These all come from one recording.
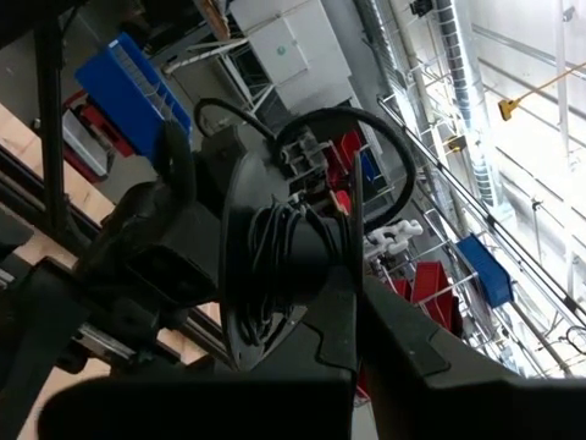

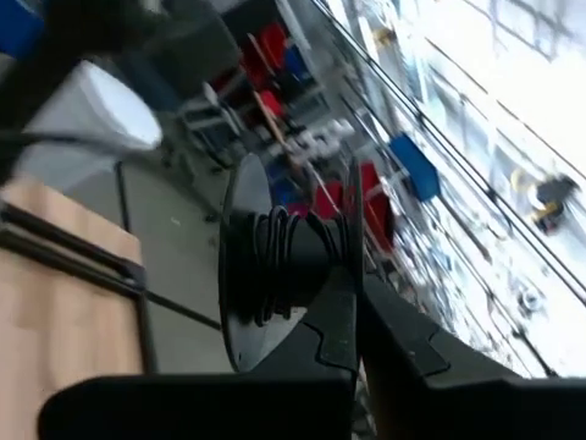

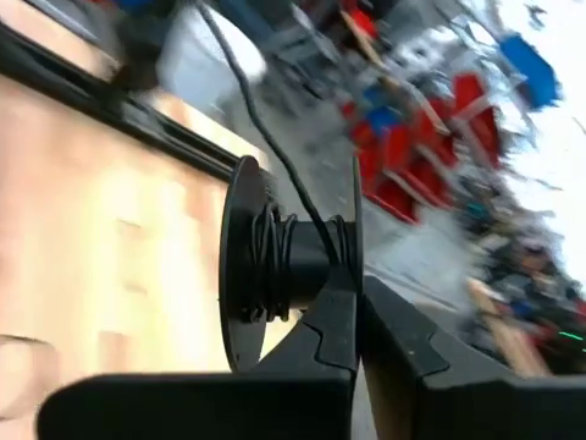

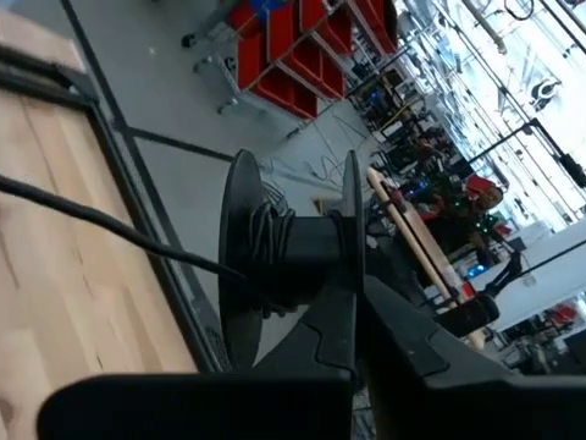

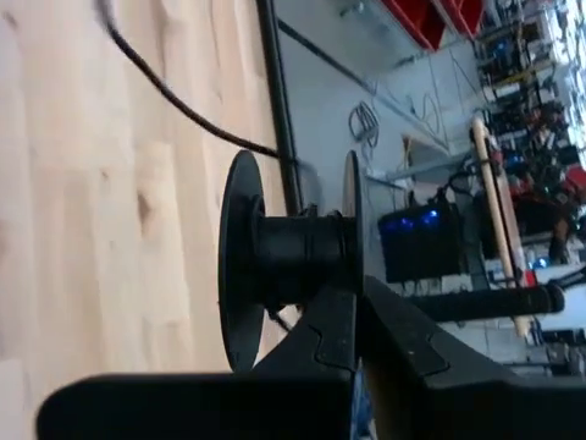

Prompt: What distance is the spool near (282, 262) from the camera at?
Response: Roughly 0.12 meters from the viewpoint.

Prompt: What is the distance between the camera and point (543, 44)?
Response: 3.97 meters or so.

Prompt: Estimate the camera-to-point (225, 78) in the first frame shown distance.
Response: 4.83 meters, roughly.

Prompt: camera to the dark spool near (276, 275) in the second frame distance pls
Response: 0.12 meters or so.

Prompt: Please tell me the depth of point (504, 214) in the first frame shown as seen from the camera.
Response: 4.93 meters from the camera.

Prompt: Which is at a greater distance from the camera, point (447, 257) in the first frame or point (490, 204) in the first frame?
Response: It's point (490, 204) in the first frame.

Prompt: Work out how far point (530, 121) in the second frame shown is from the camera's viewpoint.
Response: Roughly 3.55 meters from the viewpoint.

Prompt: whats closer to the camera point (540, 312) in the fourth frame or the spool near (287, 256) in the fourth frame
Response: That's the spool near (287, 256) in the fourth frame.

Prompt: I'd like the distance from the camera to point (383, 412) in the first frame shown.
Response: Around 0.08 meters.

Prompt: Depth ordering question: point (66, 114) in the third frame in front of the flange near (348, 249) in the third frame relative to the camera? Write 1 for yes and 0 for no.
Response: 0

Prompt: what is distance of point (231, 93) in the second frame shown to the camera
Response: It's 3.76 meters away.

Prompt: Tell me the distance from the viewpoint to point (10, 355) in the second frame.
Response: I'd estimate 0.52 meters.

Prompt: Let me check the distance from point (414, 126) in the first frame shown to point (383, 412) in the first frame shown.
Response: Approximately 5.46 meters.

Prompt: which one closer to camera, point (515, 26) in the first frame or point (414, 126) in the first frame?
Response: Point (515, 26) in the first frame is closer.

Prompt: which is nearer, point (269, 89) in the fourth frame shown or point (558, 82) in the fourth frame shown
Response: Point (269, 89) in the fourth frame shown, it seems.

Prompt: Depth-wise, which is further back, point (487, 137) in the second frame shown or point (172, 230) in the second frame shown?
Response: Looks like point (487, 137) in the second frame shown.

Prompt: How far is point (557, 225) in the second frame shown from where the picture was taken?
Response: Depth: 3.77 meters.

